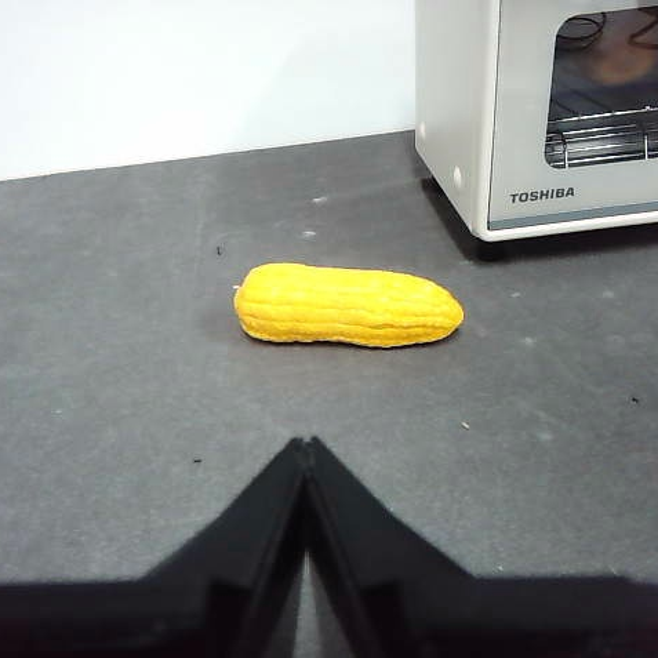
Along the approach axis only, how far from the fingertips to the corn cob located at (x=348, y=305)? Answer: Around 23.7 centimetres
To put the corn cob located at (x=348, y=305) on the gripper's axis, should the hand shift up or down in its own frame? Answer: Down
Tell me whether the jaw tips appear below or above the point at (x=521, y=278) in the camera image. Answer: Below
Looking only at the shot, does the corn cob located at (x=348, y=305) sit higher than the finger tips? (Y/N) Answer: Y
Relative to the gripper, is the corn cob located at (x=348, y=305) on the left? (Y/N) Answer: N
